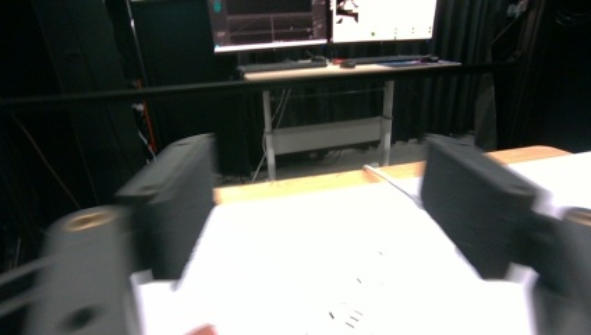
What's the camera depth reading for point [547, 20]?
1.22 m or so.
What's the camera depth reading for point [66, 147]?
1.11 m or so.
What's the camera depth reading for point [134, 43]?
1.81 m or so.
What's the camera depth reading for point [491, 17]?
2.25 m or so.
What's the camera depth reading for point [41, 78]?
1.02 m or so.
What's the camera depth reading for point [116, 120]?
1.27 m or so.
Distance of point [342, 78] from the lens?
That's 1.17 m.
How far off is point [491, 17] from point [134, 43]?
approx 2.51 m
